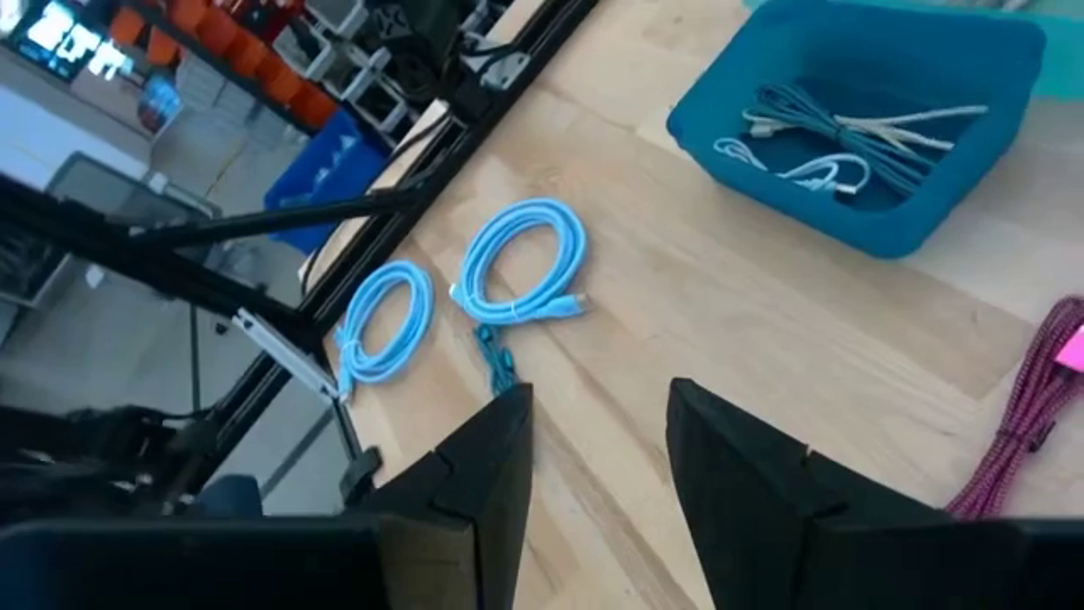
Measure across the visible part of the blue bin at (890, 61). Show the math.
Real size ≈ 18.6 cm
Opposite edges: (735, 35), (994, 160)
Apparent size = √((994 − 735)² + (160 − 35)²) = 288 px
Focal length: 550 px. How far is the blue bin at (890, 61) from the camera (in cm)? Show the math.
Distance from the camera = focal length × real size ÷ apparent size = 550 × 18.6 ÷ 288 = 35.5 cm
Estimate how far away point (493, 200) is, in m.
0.617
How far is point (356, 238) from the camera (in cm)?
73.1
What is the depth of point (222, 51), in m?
2.217
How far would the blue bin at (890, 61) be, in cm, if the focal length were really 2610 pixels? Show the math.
Distance from the camera = focal length × real size ÷ apparent size = 2610 × 18.6 ÷ 288 = 168.6 cm
